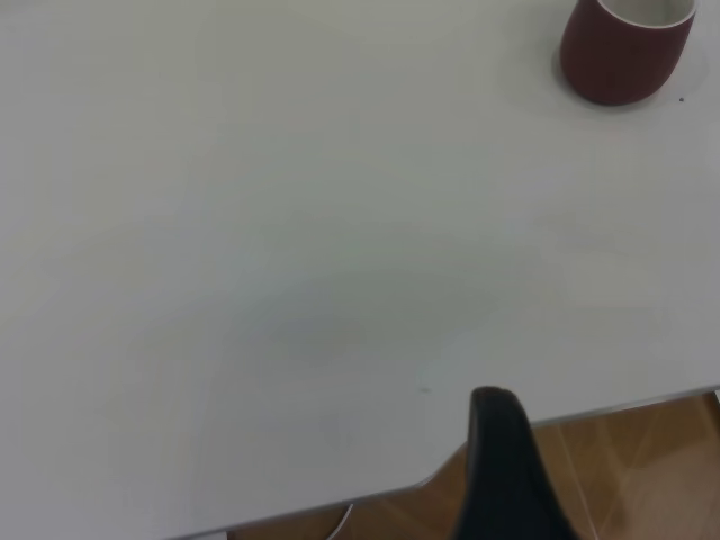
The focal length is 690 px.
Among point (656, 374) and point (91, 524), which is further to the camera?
point (656, 374)

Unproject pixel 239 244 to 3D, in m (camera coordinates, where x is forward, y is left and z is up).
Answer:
(0.536, 0.100, 0.026)

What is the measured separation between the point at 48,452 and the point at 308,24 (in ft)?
1.375

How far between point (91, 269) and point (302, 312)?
6.46 inches

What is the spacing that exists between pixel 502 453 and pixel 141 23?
2.079 ft

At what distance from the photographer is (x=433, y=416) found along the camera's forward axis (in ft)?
1.570

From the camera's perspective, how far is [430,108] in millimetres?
593

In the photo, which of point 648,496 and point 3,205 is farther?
point 648,496

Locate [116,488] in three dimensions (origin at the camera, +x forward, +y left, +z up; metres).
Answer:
(0.458, 0.165, -0.139)

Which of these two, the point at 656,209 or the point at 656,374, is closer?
the point at 656,374

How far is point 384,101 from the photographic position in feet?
1.956

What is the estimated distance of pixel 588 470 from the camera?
4.335ft

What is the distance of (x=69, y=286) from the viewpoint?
1.706ft

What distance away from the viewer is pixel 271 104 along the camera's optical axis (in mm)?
595

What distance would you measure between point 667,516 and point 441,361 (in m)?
1.006

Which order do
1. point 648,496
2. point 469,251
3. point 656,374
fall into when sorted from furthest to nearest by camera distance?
point 648,496, point 469,251, point 656,374

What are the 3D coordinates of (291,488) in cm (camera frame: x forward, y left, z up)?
(45.8, 5.0, -14.0)

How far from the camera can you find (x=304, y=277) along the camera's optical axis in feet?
1.720

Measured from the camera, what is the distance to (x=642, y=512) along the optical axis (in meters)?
1.286

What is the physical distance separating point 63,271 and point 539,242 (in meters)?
0.365

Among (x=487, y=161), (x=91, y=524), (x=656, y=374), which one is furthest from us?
(x=487, y=161)

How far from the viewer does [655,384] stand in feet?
1.606
